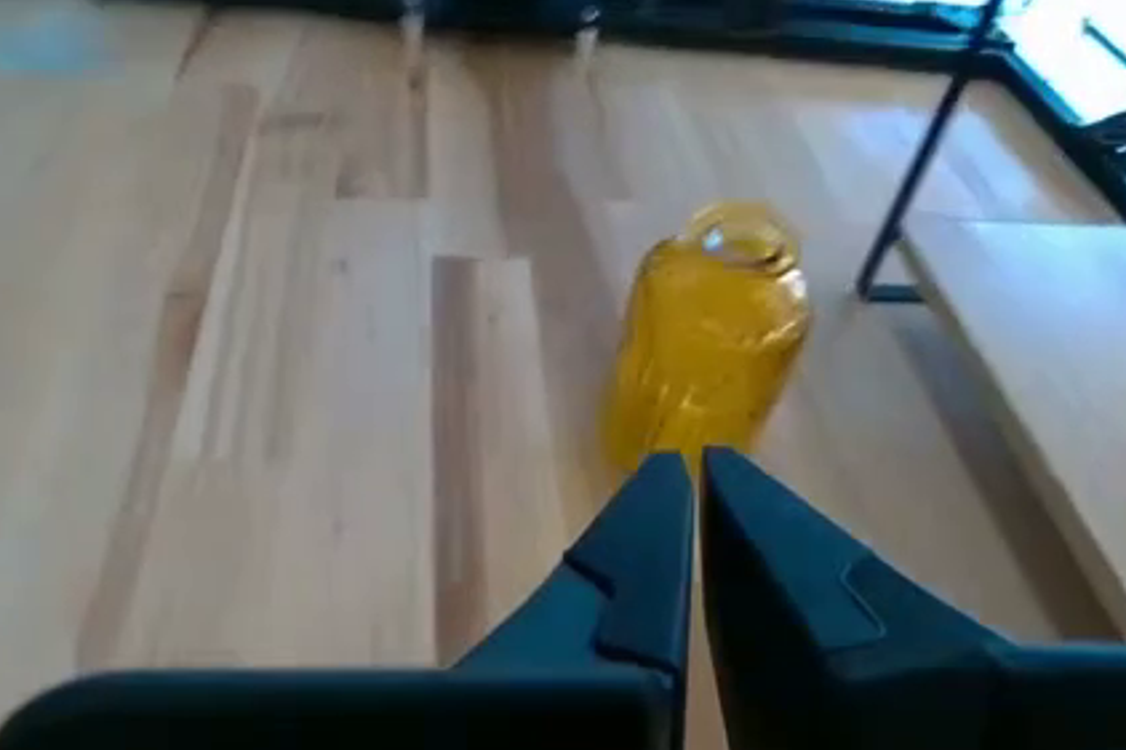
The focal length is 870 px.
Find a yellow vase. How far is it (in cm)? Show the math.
Location: (716, 318)
Edge pixels: (624, 323), (791, 360)
Size in the image = sqrt((791 - 624)**2 + (360 - 323)**2) = 171 px
Physical size ~ 5.6 cm
Distance from the camera = focal length * physical size / size in the image = 870 * 5.6 / 171 = 28.5 cm
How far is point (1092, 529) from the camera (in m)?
0.281
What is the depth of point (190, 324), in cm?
33.4
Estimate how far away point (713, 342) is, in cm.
27.4
